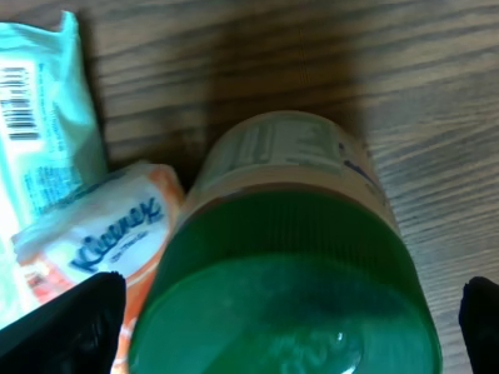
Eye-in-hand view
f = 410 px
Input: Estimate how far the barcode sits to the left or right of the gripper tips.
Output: Left: 88 mm.
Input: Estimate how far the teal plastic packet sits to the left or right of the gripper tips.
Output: Left: 96 mm.
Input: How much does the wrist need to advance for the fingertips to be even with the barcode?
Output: 50 mm.
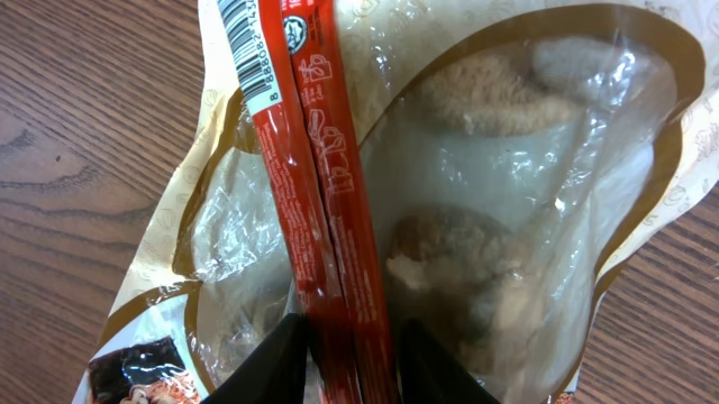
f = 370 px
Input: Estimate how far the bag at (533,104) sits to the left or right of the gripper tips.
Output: Right: 41 mm.
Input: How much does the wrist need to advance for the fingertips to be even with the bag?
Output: 13 mm.
